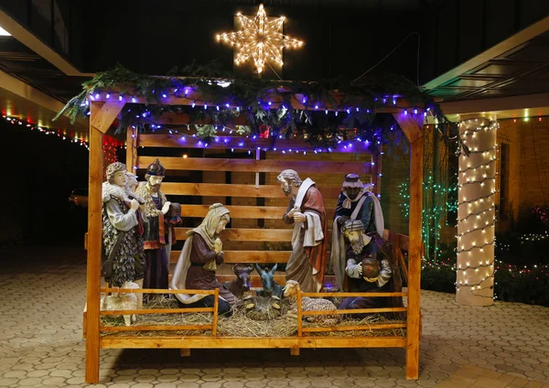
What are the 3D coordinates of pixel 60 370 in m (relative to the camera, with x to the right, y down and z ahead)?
(-2.12, 1.74, 4.82)

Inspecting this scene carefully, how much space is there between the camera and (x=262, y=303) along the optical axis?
527 centimetres

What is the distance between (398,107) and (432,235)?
25.5 ft

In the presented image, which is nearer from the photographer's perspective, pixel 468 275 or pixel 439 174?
pixel 468 275

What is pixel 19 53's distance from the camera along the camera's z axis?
20.5 feet

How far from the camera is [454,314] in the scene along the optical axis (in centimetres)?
737

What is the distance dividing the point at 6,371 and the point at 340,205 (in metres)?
4.01

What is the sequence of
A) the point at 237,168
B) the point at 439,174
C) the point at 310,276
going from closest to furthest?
the point at 310,276 < the point at 237,168 < the point at 439,174

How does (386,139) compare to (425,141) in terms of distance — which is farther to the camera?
(425,141)

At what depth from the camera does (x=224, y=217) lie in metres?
5.40

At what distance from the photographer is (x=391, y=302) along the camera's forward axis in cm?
520

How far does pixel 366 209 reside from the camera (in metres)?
5.69

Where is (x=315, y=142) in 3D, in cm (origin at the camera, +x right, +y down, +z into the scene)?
(54, -68, 641)

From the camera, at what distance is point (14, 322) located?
6508 millimetres

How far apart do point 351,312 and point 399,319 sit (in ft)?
2.24

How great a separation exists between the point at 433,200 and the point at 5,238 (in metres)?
12.2

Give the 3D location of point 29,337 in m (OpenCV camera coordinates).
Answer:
(-2.95, 1.73, 5.87)

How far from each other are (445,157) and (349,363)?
21.2ft

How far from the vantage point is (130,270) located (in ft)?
16.7

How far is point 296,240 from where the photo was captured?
5812 millimetres

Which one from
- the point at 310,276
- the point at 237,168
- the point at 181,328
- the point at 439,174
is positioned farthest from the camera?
the point at 439,174

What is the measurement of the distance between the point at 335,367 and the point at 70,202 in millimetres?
14660

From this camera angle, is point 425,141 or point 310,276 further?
point 425,141
